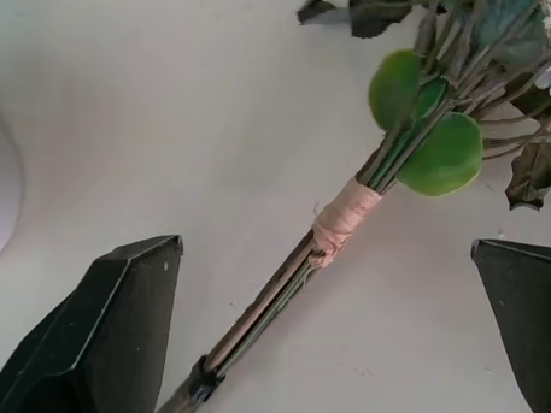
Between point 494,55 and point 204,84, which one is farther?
point 204,84

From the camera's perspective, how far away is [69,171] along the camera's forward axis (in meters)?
0.187

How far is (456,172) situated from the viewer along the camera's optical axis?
4.92 inches

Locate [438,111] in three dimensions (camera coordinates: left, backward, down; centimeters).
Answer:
(-4.2, -12.3, -2.5)

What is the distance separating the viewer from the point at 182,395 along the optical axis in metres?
0.163

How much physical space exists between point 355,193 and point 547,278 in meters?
0.063

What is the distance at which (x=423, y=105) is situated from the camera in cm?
12.4

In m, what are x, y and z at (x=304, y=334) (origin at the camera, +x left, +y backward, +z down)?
(-0.010, -0.157, 0.042)

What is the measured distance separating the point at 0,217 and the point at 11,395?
0.156 metres

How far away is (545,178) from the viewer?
0.140m

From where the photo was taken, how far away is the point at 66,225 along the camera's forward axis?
18.5 cm

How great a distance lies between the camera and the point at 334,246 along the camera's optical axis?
144 mm

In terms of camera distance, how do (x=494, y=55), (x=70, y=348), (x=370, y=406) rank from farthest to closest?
1. (x=370, y=406)
2. (x=494, y=55)
3. (x=70, y=348)

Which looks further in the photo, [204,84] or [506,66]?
[204,84]

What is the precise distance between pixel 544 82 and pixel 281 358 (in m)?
0.115

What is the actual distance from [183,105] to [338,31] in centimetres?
6.2

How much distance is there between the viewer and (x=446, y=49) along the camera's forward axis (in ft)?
0.412

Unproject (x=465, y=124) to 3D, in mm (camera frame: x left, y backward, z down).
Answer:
(-50, -124, -22)

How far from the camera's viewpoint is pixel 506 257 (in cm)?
9.1

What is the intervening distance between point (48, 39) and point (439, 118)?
159 millimetres

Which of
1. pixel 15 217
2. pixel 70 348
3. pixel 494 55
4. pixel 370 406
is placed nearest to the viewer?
pixel 70 348

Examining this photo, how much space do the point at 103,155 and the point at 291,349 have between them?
0.332 feet

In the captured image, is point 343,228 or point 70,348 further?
point 343,228
